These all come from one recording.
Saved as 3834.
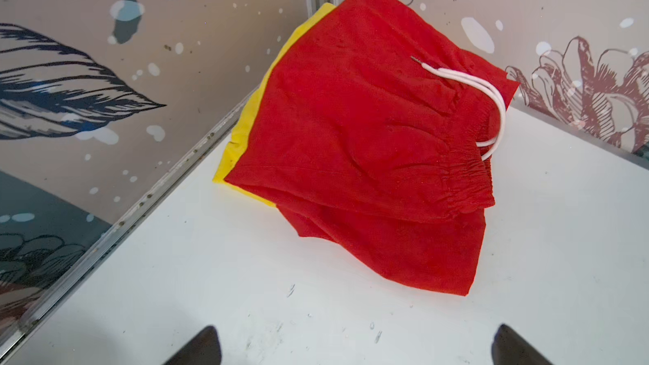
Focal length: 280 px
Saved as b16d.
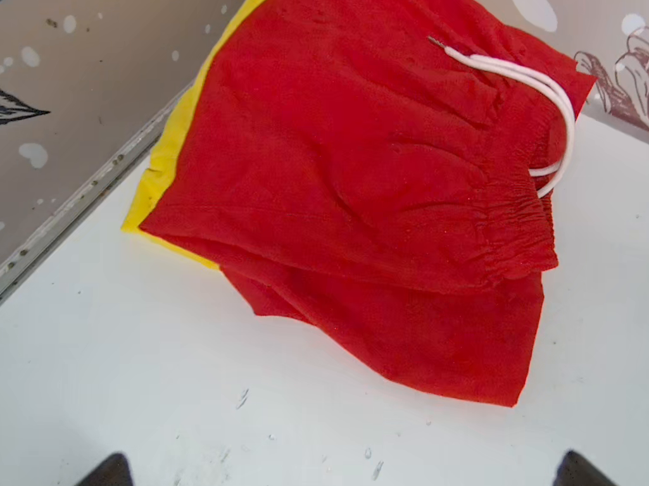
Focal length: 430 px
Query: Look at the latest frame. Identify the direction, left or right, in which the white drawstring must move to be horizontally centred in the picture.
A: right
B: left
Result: B
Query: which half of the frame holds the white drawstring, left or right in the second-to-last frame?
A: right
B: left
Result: A
